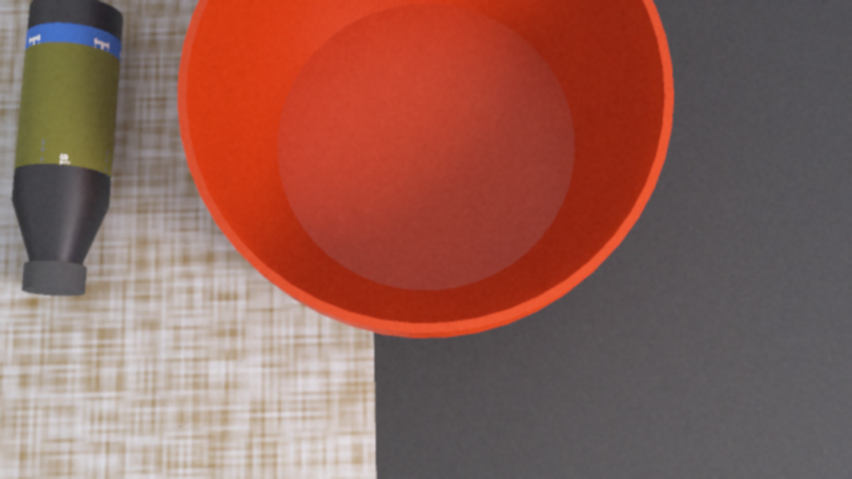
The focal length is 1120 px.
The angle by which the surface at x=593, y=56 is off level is 61°.
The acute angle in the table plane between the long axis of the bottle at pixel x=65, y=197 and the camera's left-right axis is 89°.
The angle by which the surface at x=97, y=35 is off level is 47°.
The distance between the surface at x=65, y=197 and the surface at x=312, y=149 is 12.7 cm.
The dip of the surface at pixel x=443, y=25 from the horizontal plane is 0°.
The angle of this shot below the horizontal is 79°.
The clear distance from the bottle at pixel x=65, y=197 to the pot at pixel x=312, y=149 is 5.6 cm.
